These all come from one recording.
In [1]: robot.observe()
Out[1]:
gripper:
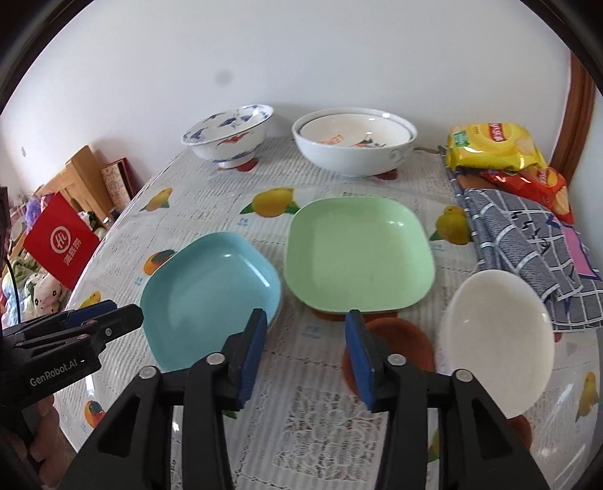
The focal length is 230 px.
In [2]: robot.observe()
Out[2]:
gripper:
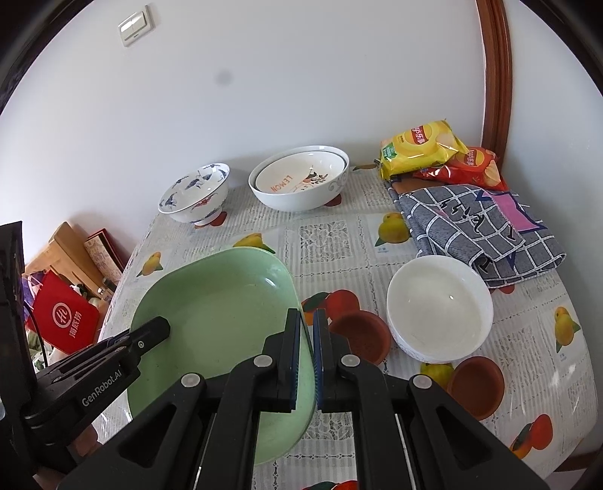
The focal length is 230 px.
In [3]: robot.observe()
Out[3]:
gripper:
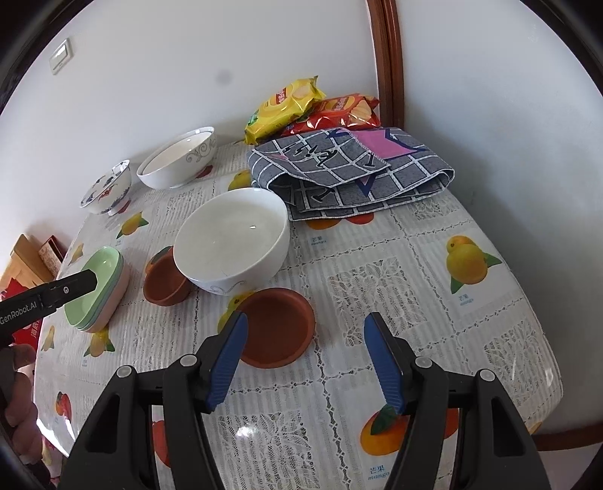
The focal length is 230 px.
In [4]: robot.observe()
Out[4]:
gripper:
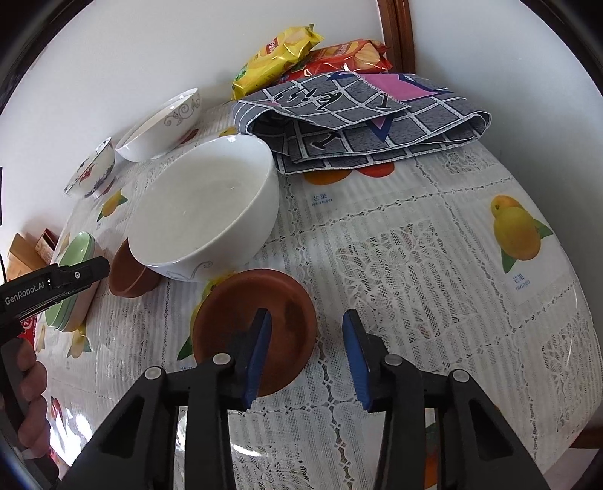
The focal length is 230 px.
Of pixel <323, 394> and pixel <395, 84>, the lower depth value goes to pixel <323, 394>.
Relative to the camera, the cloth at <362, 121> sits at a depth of 18 cm.
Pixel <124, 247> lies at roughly 18 cm from the camera.
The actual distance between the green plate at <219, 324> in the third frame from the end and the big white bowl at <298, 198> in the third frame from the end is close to 26 cm.
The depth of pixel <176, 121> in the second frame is 43 cm.
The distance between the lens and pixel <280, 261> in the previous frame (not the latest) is 21 cm.
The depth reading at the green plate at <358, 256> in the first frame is 25 cm.
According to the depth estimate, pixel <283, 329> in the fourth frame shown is 12 cm from the camera.
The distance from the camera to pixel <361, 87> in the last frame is 22 cm.
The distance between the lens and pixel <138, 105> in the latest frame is 35 cm.
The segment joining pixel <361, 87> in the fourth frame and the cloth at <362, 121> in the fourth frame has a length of 9 cm.
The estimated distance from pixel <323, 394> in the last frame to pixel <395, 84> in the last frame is 32 cm.
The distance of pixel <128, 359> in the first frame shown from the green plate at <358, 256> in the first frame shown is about 29 cm.
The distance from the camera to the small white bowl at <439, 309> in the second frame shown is 24 cm.
